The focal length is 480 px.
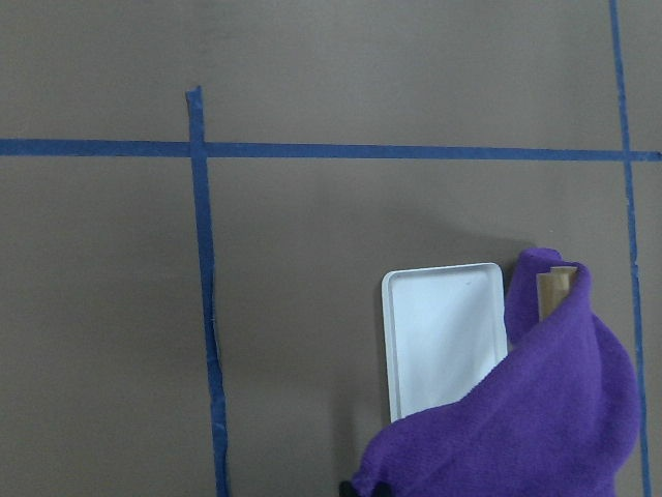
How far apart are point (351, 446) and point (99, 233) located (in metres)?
0.229

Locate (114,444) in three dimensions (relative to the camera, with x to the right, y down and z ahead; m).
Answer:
(-0.134, 0.119, 0.297)

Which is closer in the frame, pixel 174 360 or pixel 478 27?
pixel 174 360

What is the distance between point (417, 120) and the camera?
0.380 m

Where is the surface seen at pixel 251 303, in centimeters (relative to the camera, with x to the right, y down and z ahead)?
(-5.5, 3.6, 33.0)

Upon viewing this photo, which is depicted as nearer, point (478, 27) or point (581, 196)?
point (478, 27)

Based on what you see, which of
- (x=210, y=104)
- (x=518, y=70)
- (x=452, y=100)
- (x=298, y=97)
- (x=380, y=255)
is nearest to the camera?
(x=210, y=104)

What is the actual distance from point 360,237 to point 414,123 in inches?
4.00

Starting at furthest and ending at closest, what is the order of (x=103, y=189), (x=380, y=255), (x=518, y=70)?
1. (x=518, y=70)
2. (x=380, y=255)
3. (x=103, y=189)

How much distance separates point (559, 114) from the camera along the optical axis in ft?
1.428

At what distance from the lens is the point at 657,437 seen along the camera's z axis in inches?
18.88

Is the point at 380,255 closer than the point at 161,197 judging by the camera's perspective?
No

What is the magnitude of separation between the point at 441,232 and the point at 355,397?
0.145 meters

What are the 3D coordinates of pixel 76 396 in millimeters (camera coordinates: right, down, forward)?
(-154, 87, 289)

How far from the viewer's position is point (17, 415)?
278 millimetres

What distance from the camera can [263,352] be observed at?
33.2cm

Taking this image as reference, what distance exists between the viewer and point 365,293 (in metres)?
0.362

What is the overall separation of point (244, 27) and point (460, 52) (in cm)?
17.9

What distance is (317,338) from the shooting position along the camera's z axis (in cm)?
34.7

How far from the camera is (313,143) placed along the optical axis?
348 mm

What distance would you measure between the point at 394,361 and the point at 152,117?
0.796 ft

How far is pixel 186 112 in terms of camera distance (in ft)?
1.033

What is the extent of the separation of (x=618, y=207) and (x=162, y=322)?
42.3cm
